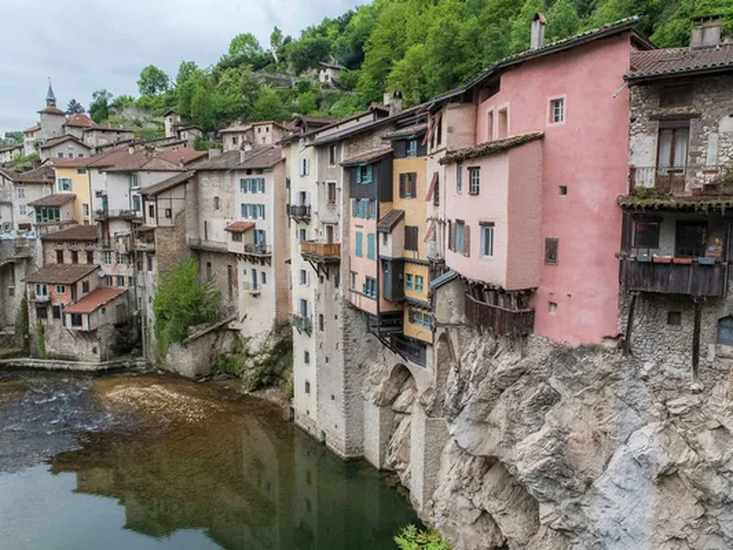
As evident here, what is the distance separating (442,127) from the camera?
84.4 feet

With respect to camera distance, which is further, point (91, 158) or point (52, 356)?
point (91, 158)

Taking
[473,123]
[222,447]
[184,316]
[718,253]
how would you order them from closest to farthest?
[718,253] < [473,123] < [222,447] < [184,316]

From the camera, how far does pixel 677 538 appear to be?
1727 centimetres

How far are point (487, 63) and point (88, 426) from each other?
147 feet

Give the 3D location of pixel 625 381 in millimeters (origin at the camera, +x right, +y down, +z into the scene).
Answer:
(7573, 3121, 18060)

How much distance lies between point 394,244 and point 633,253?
1442 cm

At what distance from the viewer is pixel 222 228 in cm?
5197

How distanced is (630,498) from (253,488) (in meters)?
21.1

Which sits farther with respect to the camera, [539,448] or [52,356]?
[52,356]

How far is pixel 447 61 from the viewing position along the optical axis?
6300cm

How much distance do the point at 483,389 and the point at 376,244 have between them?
1146 cm

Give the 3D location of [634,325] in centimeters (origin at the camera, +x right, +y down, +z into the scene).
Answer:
(772, 145, 1776)

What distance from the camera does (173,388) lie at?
1840 inches

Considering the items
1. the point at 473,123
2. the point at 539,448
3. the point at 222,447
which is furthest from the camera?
the point at 222,447

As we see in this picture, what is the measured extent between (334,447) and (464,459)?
1193cm

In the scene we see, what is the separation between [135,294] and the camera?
55.6 m

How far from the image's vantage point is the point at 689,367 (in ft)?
55.4

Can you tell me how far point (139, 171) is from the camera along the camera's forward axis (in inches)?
2241

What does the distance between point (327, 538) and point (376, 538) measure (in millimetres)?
2487

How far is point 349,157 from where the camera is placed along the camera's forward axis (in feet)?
109

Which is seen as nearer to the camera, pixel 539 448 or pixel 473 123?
pixel 539 448

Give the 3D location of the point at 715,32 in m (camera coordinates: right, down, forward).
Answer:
(10.17, -7.07, 17.97)
